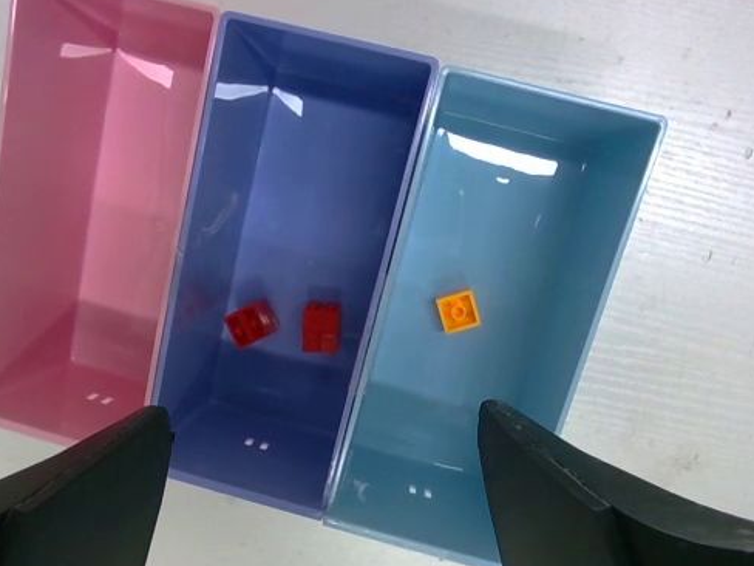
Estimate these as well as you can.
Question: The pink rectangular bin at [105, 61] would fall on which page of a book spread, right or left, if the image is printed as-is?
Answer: left

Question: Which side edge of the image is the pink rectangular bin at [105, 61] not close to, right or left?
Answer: right

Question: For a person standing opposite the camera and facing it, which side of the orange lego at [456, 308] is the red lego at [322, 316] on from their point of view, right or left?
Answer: right

